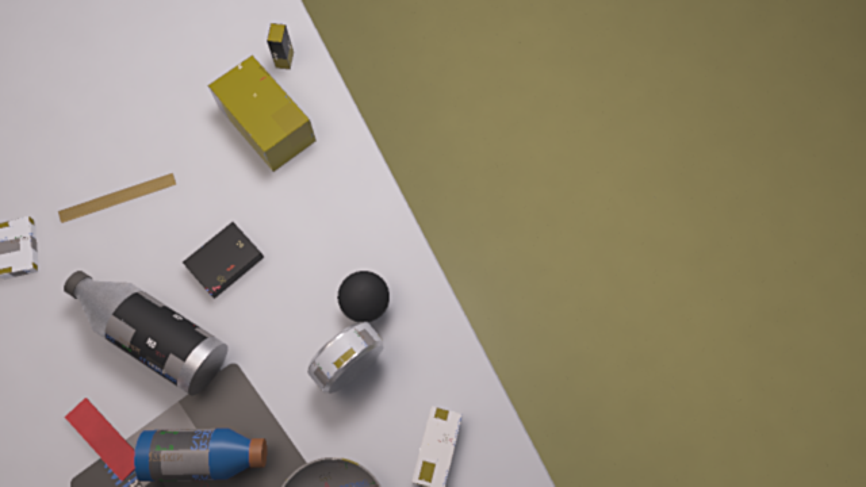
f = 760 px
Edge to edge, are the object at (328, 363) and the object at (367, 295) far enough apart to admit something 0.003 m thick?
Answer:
Yes
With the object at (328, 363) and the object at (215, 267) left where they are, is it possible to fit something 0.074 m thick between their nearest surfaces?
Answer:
Yes
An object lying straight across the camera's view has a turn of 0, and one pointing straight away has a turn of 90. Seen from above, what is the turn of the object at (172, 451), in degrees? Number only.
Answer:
1
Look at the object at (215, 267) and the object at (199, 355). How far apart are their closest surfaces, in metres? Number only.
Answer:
0.038
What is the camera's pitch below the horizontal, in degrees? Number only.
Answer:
71
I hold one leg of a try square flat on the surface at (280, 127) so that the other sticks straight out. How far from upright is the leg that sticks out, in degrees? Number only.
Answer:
1
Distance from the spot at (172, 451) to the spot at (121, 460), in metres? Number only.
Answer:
0.086
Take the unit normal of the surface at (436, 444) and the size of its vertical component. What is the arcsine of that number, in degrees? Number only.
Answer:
90
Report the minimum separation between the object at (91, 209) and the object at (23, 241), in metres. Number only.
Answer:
0.030
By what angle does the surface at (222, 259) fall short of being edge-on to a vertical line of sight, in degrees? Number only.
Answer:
90
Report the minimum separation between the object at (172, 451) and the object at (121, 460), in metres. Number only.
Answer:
0.008
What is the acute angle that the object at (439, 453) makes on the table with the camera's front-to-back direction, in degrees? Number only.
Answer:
14
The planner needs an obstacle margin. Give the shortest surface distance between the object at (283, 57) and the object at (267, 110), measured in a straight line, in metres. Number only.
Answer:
0.023
